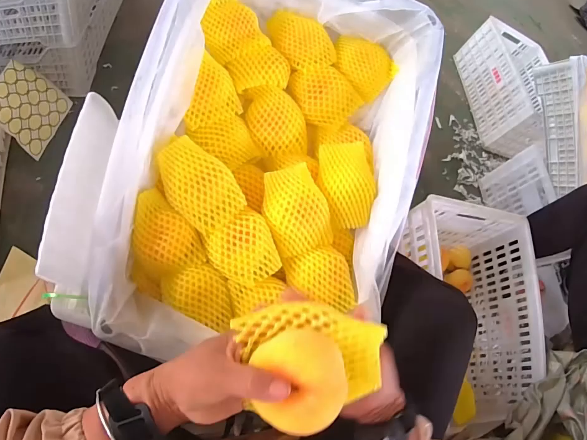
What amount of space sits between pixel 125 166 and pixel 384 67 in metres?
0.399

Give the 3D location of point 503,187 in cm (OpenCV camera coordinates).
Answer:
(64.0, -11.4, 103.9)

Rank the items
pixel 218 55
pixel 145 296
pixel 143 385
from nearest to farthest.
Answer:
pixel 143 385, pixel 145 296, pixel 218 55

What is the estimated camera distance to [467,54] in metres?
1.237

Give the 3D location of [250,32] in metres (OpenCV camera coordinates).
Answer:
(-0.062, -0.278, 0.508)

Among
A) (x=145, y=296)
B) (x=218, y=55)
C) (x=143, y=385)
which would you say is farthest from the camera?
(x=218, y=55)

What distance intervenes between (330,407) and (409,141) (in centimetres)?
37.0

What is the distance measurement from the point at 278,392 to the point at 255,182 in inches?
13.04

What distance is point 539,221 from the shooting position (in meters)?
0.786

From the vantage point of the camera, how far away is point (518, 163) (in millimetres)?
936

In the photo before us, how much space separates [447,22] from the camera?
59.03 inches

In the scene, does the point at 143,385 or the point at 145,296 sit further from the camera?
the point at 145,296

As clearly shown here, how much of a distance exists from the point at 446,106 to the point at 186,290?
1.092 meters

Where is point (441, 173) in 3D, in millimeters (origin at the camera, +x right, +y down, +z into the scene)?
(437, -146, 1069)

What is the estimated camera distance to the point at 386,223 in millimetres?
493

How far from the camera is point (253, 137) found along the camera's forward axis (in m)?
0.525

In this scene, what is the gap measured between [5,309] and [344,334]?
0.678 m

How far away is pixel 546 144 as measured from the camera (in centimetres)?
90.3

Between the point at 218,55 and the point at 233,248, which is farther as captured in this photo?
the point at 218,55

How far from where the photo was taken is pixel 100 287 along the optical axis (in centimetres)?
38.2

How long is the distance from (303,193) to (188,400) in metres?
0.305

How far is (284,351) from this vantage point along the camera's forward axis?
0.807ft
